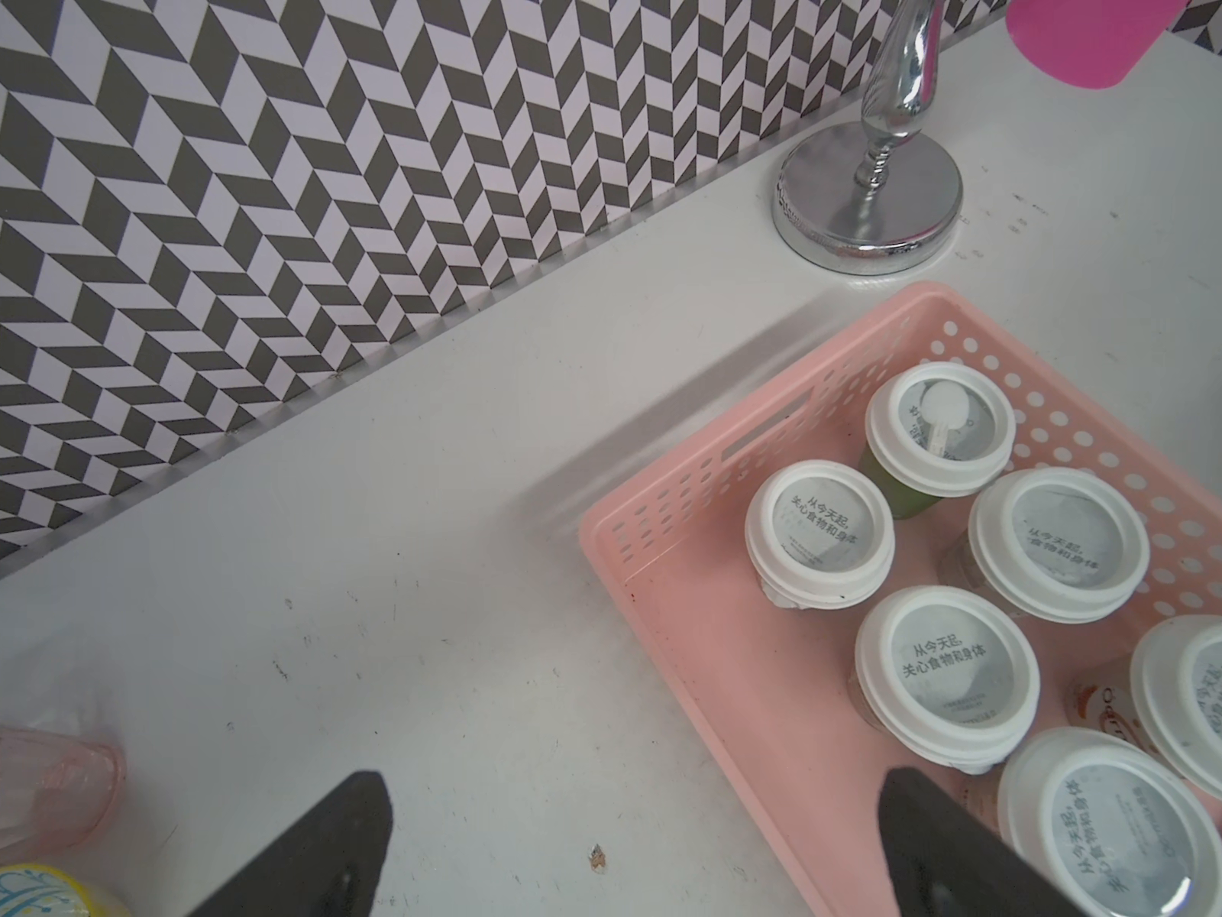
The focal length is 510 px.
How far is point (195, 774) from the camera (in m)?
0.313
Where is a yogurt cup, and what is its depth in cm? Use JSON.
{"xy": [1198, 698], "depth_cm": 22.3}
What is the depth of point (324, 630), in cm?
34.2
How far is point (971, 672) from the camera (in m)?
0.229
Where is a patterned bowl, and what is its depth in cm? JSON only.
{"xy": [22, 889], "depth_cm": 23.5}
